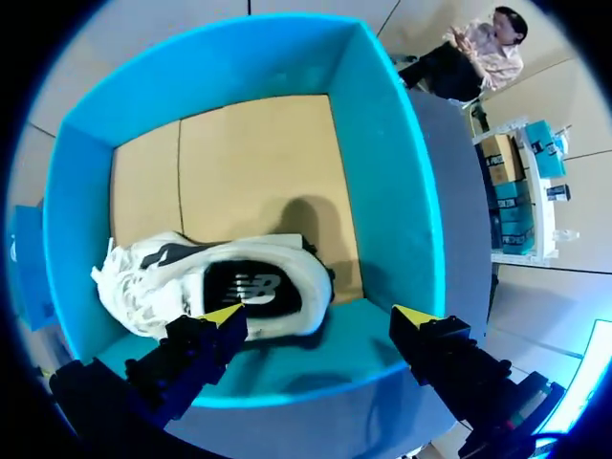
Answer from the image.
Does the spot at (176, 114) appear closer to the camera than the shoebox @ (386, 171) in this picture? no
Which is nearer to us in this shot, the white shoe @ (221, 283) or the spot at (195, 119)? white shoe @ (221, 283)
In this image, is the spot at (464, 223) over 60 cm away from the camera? no
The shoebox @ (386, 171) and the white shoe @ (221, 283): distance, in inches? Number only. 7.0
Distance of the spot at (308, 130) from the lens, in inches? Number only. 9.1
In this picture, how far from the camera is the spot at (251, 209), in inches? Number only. 8.7
